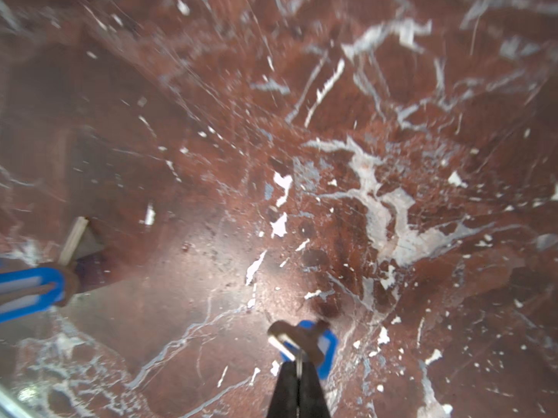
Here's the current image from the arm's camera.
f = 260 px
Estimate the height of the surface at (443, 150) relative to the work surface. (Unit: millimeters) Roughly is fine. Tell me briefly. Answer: Its height is 0 millimetres.
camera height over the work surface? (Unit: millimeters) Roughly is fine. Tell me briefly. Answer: It's 145 millimetres up.
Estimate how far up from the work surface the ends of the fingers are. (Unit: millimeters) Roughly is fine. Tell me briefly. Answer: I'd estimate 57 millimetres.
